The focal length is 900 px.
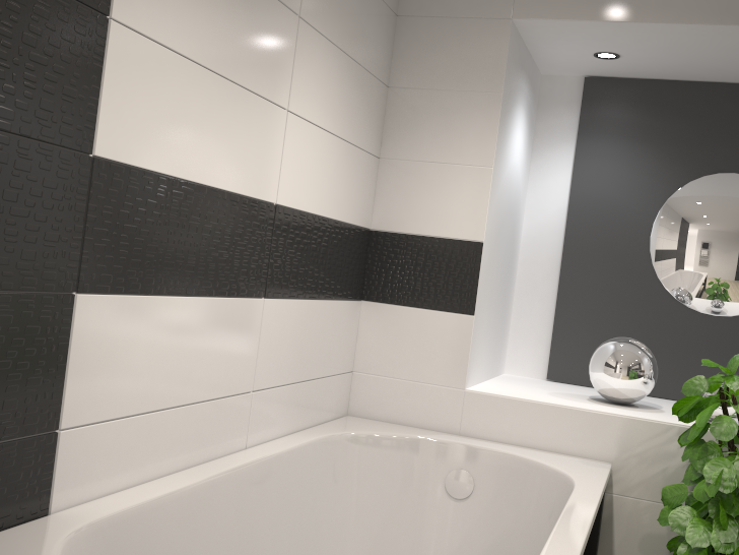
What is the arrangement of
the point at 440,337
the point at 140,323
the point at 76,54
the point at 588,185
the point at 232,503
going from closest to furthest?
the point at 76,54, the point at 140,323, the point at 232,503, the point at 440,337, the point at 588,185

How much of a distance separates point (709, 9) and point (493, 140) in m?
0.87

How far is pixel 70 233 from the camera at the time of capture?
5.84 ft

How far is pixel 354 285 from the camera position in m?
3.42

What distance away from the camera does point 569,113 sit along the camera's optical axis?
162 inches

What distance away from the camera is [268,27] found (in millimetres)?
2483

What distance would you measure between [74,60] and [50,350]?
563 millimetres

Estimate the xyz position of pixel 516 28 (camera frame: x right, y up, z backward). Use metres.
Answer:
(0.57, 0.96, -3.47)

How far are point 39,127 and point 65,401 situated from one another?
55 centimetres

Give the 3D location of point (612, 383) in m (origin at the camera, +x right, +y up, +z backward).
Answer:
(0.93, -0.40, -3.43)

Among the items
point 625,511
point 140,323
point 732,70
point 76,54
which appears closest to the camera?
point 76,54

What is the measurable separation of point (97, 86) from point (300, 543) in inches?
64.8

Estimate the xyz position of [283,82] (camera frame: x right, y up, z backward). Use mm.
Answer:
(-249, 565, -2617)

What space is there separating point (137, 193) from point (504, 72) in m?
1.82

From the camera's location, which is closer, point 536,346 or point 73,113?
point 73,113

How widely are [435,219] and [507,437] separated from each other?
0.86 metres

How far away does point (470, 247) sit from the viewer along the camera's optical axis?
3.39 metres

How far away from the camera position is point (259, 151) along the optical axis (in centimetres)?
252

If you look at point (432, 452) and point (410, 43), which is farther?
point (410, 43)

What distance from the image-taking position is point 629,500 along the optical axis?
318 centimetres

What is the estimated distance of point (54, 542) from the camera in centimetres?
166

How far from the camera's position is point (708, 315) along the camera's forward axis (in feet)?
12.8

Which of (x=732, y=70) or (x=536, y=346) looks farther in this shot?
(x=536, y=346)
